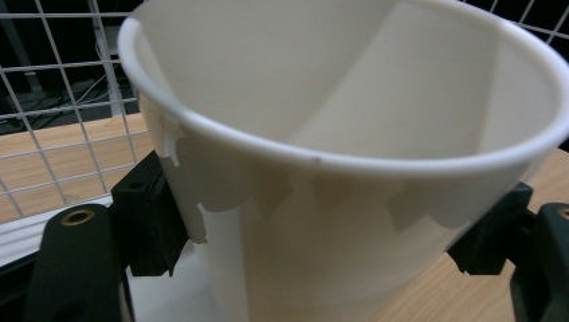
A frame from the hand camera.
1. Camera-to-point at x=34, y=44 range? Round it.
I'd estimate 141 centimetres.
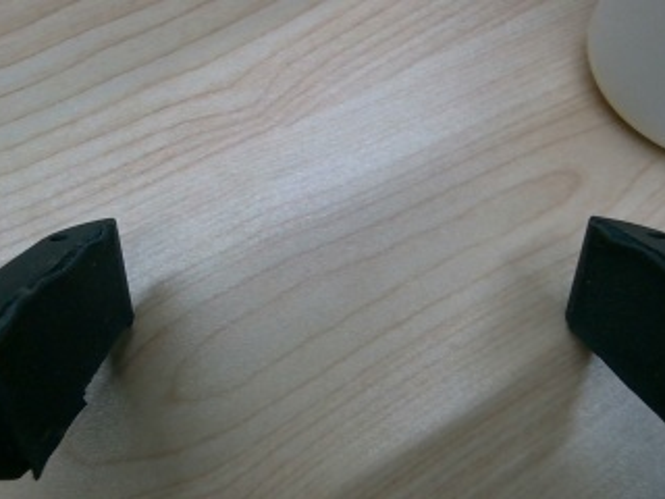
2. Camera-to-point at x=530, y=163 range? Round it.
I'd estimate 11 centimetres.
